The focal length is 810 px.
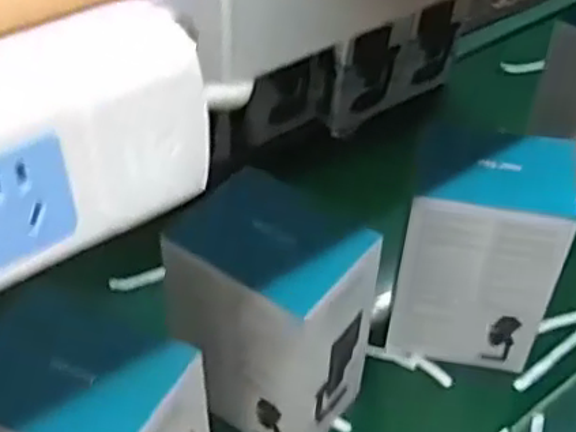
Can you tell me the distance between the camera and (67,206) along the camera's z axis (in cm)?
21.2

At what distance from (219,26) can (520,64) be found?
43.00 inches

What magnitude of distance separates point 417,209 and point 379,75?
412 mm

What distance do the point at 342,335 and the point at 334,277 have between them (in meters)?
0.082

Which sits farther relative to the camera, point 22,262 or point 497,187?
point 497,187

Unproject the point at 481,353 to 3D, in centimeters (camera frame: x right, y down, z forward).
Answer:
(20.5, 14.6, 84.2)

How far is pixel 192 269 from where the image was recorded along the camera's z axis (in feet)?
2.216

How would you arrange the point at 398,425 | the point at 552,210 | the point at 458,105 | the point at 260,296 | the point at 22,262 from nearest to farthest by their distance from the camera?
the point at 22,262
the point at 260,296
the point at 552,210
the point at 398,425
the point at 458,105

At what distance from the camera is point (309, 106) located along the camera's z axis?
1.111m

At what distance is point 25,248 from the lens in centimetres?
21.1

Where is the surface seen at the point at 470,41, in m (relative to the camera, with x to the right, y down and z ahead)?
(0.299, -0.285, 1.308)

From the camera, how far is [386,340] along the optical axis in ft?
2.827

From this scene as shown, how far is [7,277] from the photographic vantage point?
213 mm

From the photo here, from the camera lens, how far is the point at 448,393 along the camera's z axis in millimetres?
838

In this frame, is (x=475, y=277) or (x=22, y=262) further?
(x=475, y=277)

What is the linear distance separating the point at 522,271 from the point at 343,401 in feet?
0.705

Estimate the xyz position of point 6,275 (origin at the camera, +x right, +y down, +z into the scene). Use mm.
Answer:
(-72, 16, 213)

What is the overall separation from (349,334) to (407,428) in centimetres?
17.4

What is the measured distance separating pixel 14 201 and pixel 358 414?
27.59 inches

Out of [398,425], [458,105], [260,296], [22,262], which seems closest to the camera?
[22,262]

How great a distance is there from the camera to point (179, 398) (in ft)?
1.909

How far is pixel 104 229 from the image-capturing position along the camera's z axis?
0.225 meters

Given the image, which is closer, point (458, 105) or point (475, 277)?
point (475, 277)
